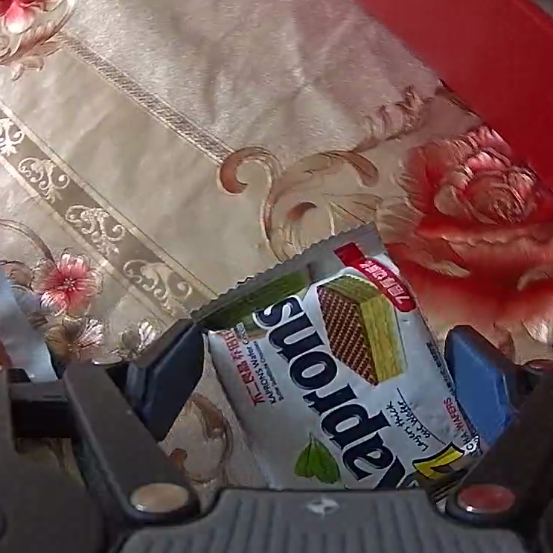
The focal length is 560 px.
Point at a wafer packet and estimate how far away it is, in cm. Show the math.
Pixel: (355, 377)
Opposite edges: (245, 430), (434, 342)
Span in pixels = √((434 - 245)² + (430 - 342)²) = 208 px
Real span ≈ 5.2 cm
Depth = focal length × real span / span in pixels = 560 × 5.2 / 208 = 14.0 cm
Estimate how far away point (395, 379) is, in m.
0.13
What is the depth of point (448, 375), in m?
0.13
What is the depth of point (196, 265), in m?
0.20
